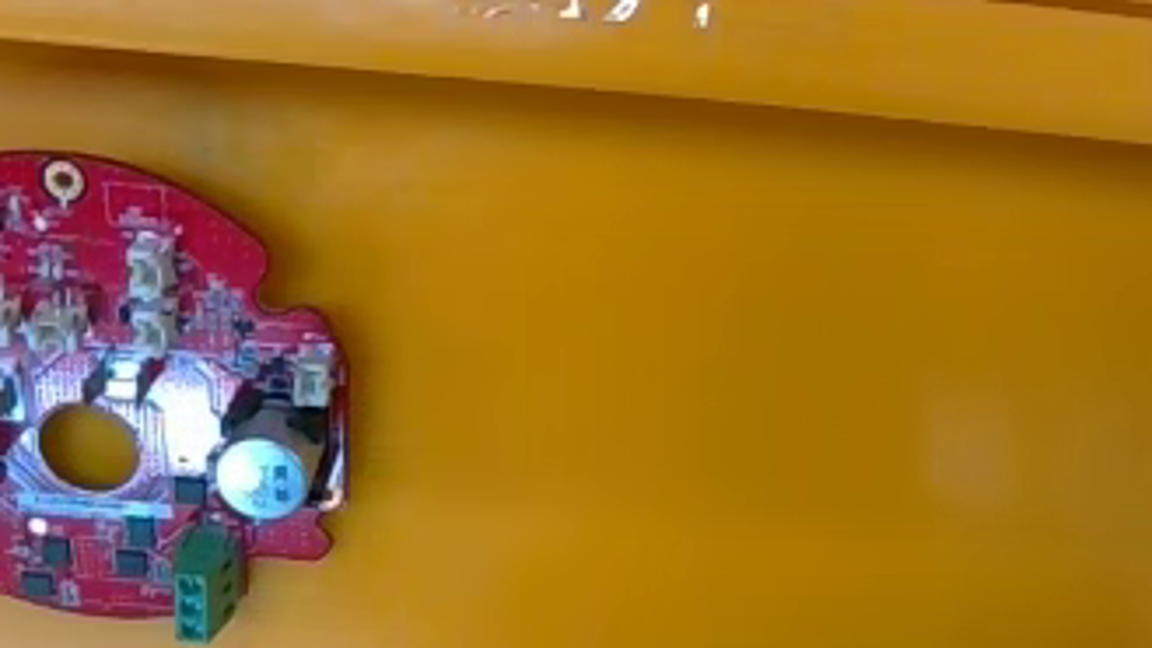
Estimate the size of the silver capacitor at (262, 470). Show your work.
Actual span ~ 1.8 cm
Endpoints: (228, 505), (305, 428)
Span in pixels = sqrt((305 - 228)**2 + (505 - 428)**2) = 109 px
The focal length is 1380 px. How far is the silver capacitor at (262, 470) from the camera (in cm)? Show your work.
Depth = focal length * actual span / span in pixels = 1380 * 1.8 / 109 = 22.8 cm
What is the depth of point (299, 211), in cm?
23.5
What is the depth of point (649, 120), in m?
0.231
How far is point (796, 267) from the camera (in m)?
0.242
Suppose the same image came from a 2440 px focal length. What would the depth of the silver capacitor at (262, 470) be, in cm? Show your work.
Depth = focal length * actual span / span in pixels = 2440 * 1.8 / 109 = 40.3 cm
